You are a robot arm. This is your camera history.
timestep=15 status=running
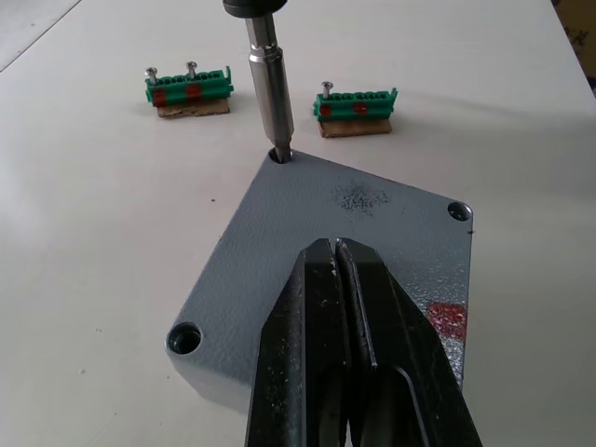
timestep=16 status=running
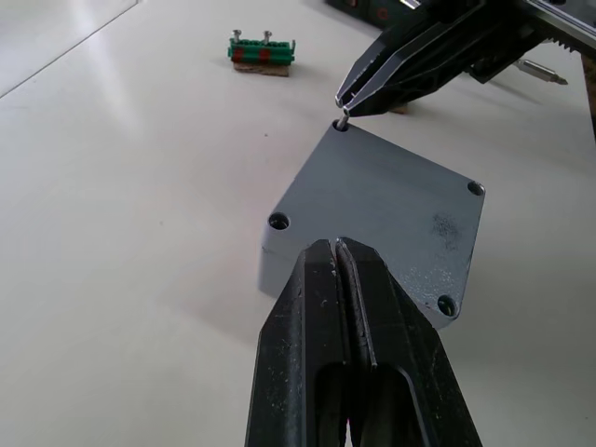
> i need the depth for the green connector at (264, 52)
27.3cm.
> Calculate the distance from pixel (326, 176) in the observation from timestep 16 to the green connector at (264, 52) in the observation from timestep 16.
16.4cm.
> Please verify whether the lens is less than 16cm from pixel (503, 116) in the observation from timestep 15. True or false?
False.
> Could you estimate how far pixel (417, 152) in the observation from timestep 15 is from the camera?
21.5cm.
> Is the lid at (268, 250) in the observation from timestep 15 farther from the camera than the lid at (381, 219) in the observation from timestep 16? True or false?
False.
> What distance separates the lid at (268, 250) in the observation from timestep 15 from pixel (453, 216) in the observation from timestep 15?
6.4cm.
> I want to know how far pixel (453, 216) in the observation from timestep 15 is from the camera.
12.3cm.
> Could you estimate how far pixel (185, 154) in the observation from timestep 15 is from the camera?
20.1cm.
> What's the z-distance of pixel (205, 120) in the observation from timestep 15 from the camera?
21.7cm.
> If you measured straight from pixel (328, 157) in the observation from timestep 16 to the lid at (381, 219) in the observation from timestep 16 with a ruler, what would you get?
3.8cm.
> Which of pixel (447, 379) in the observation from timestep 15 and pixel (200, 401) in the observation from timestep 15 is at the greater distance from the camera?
Pixel (200, 401) in the observation from timestep 15.
